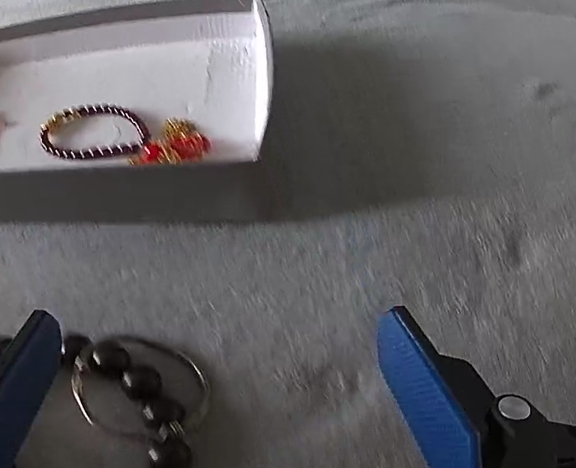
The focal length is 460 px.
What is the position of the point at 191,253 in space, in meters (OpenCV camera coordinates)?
(-0.042, 0.008, 0.198)

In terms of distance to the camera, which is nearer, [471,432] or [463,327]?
[471,432]

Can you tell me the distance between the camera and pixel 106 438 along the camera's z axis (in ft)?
0.46

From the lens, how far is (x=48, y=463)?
0.13 m

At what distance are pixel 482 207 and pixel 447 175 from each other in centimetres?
2.7

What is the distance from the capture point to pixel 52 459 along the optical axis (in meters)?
0.13

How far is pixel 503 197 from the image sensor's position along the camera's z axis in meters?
0.22

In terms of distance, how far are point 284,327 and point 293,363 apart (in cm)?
1.6

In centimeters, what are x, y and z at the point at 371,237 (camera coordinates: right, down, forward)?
(3.7, 0.2, 20.4)

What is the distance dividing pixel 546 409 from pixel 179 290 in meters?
0.15

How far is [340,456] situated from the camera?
0.461 ft

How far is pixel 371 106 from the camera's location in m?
0.27

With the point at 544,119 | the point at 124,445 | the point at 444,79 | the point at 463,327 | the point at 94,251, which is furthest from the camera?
the point at 444,79

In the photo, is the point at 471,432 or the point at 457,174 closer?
the point at 471,432

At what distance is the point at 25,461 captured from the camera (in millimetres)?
130

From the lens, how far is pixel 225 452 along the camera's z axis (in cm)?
14.1

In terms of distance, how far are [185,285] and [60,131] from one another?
0.476ft
